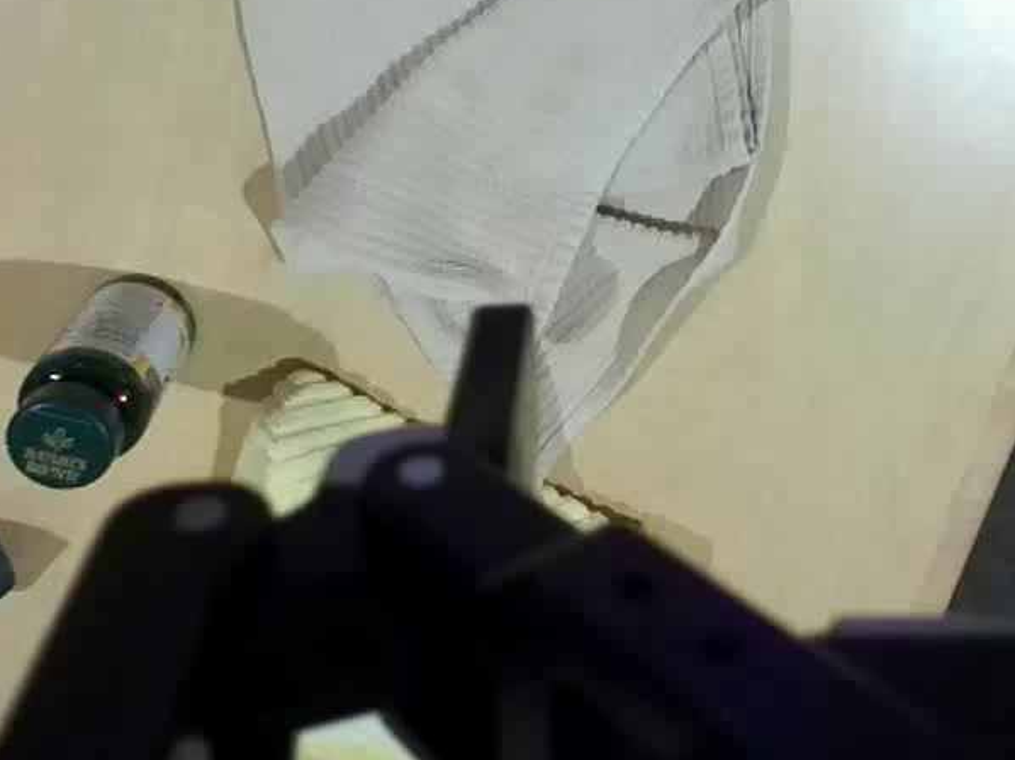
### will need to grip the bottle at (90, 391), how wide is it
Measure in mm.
~47 mm.

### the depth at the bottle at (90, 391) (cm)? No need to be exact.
~48 cm.

